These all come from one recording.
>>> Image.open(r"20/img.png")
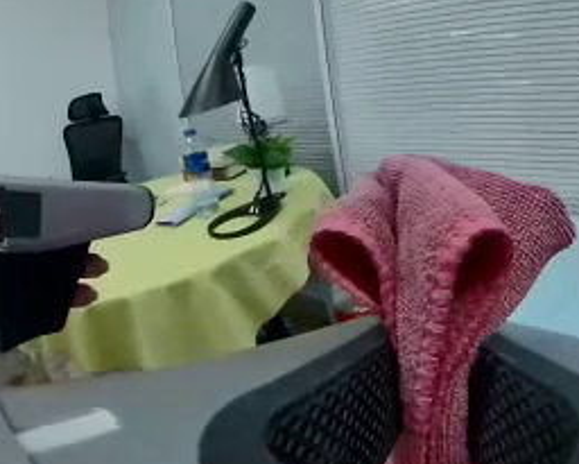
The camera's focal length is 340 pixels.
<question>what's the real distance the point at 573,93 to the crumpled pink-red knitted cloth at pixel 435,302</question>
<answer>103.4 cm</answer>
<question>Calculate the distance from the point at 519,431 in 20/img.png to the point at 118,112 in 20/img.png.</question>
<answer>363.8 cm</answer>
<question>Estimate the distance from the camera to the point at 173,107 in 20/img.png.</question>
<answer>229.0 cm</answer>
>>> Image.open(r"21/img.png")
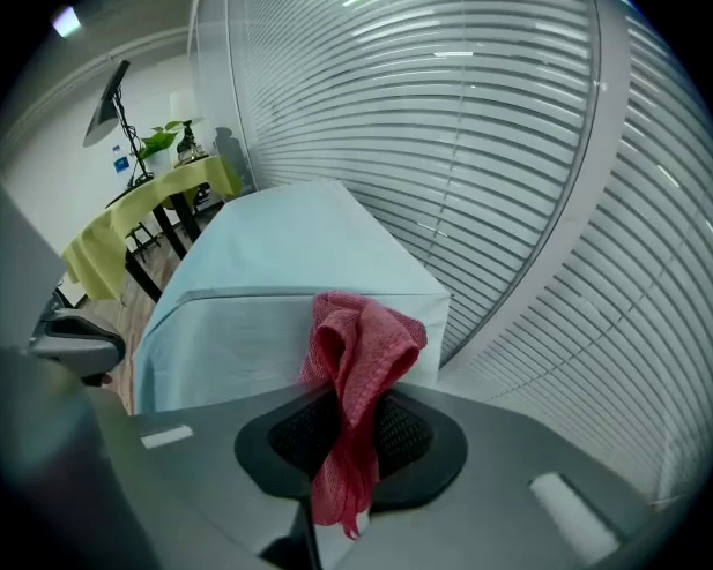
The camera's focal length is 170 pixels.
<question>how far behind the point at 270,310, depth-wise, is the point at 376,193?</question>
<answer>24.5 cm</answer>
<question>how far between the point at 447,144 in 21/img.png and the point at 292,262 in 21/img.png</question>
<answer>29.2 cm</answer>
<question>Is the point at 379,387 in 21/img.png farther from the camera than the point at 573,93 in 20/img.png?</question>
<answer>no</answer>
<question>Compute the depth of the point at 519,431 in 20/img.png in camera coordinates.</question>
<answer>6.4 cm</answer>
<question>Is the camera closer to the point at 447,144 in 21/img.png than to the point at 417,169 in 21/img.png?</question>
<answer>yes</answer>
